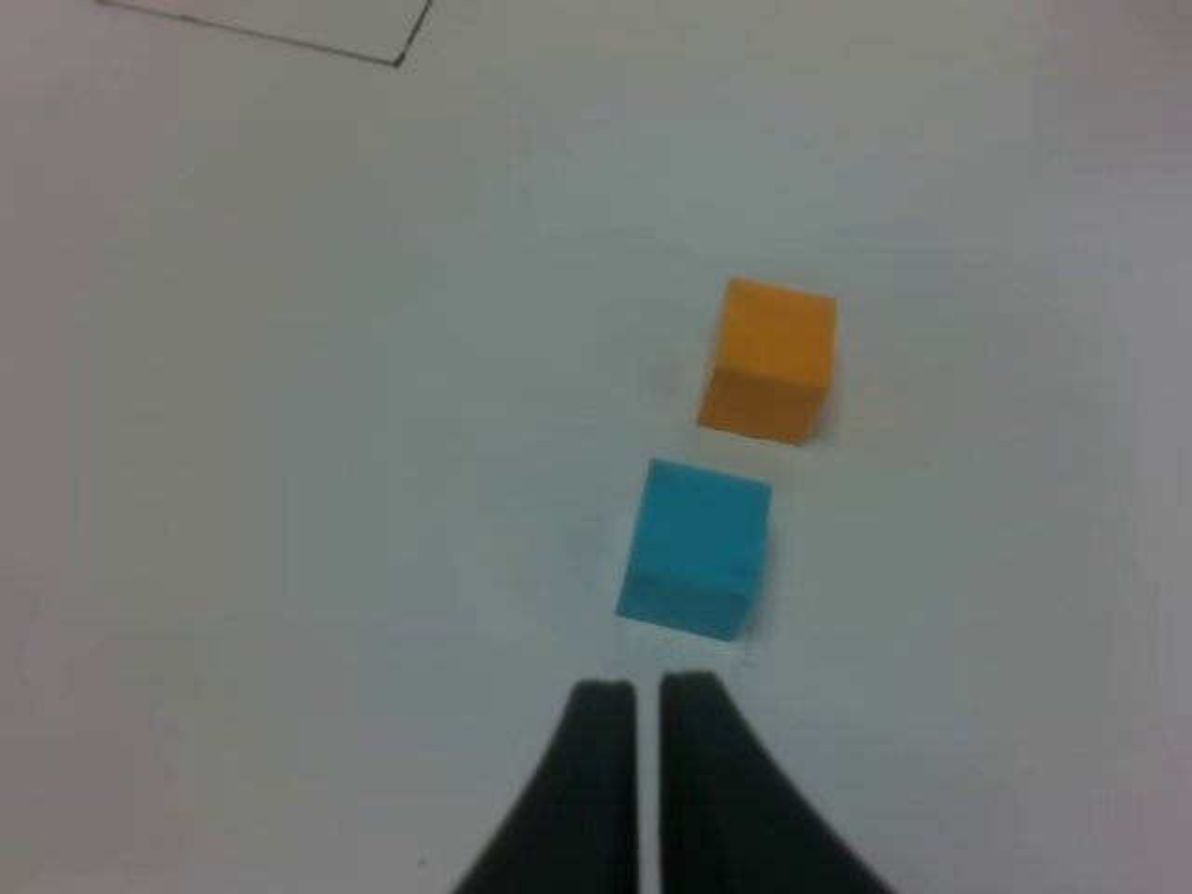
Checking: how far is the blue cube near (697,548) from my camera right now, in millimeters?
around 347 mm
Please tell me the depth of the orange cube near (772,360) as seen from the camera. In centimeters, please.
around 38.5 cm
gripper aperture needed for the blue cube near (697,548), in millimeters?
around 41 mm
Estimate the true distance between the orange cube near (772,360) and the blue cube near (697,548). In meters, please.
around 0.078 m
